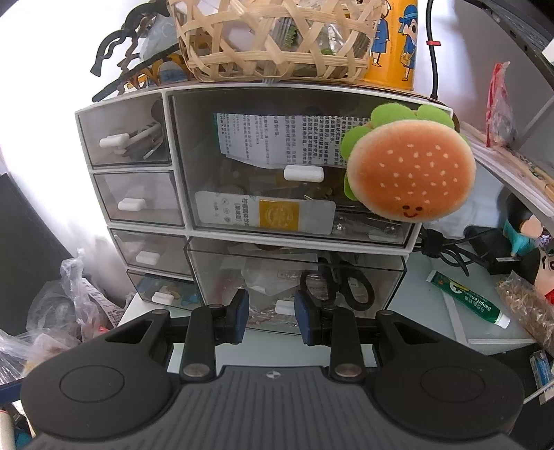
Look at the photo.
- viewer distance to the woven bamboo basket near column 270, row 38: 3 in
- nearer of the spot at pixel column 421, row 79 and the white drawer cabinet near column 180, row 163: the white drawer cabinet near column 180, row 163
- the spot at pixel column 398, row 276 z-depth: 6 in
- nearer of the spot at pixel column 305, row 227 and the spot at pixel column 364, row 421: the spot at pixel column 364, row 421
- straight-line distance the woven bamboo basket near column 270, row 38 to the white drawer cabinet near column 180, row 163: 3 in
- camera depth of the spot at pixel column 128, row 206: 6 in
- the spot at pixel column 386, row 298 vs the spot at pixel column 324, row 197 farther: the spot at pixel column 386, row 298
